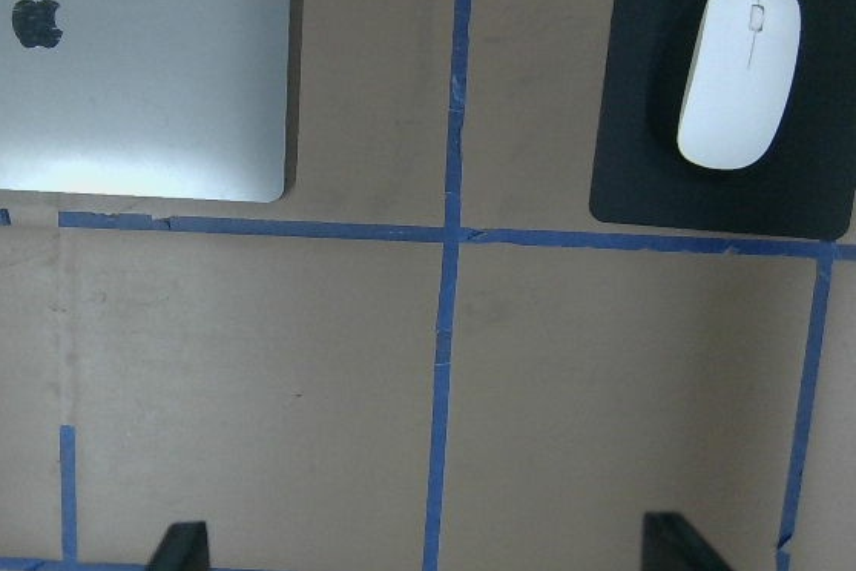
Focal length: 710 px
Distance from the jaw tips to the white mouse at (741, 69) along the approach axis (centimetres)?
Still 27.0 cm.
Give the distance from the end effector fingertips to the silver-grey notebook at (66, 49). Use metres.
0.387 m, roughly.
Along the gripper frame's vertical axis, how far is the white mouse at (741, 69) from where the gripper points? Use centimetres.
For the arm to point straight at the white mouse at (741, 69), its up/down shift in the gripper's frame is 14.8 cm up.
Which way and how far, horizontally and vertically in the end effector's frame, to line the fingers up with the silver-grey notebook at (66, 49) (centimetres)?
You'd move 19.5 cm to the left and 16.4 cm up.
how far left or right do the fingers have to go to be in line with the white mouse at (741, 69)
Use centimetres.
Approximately 20.3 cm to the right.
